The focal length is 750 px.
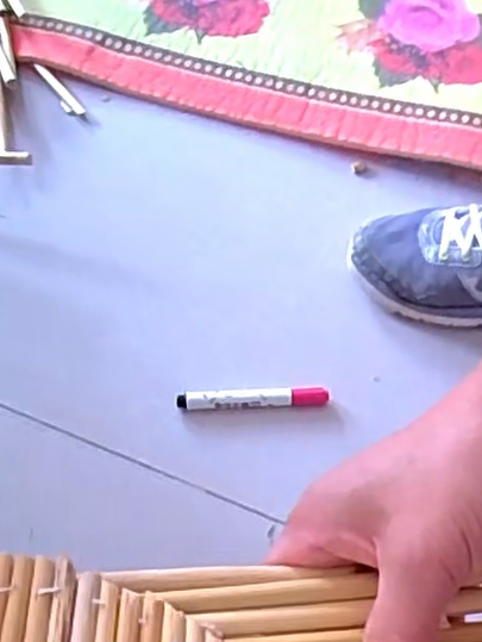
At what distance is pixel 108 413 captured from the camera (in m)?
0.554

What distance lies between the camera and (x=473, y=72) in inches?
28.30

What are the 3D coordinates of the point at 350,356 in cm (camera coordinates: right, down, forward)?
(8.6, 2.9, 58.5)

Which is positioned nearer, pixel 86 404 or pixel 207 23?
pixel 86 404

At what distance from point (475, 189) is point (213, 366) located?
28.6 cm

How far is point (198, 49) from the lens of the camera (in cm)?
73.7

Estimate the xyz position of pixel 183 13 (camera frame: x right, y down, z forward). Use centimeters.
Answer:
(-5.6, -30.2, 76.1)

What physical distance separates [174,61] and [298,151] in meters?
0.157

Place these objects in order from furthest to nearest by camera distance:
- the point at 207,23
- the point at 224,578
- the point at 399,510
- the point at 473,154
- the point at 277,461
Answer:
the point at 207,23 → the point at 473,154 → the point at 277,461 → the point at 224,578 → the point at 399,510

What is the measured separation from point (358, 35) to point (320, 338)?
1.106 ft

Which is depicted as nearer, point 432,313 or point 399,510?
point 399,510

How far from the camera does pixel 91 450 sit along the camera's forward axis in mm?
538

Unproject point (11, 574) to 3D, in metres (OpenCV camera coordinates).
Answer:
(-0.077, 0.085, 0.250)

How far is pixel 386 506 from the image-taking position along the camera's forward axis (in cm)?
23.9

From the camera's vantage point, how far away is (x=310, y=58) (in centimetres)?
73.2

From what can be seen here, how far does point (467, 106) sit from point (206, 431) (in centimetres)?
38.3

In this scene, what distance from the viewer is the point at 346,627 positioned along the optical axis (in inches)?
9.95

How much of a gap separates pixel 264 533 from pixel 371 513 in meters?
0.275

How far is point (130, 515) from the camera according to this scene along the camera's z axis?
20.13 inches

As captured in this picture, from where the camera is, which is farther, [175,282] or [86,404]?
[175,282]

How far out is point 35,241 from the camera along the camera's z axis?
625 millimetres

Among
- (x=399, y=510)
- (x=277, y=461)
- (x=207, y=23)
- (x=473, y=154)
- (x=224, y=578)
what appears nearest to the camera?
(x=399, y=510)

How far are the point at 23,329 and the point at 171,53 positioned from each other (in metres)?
0.319
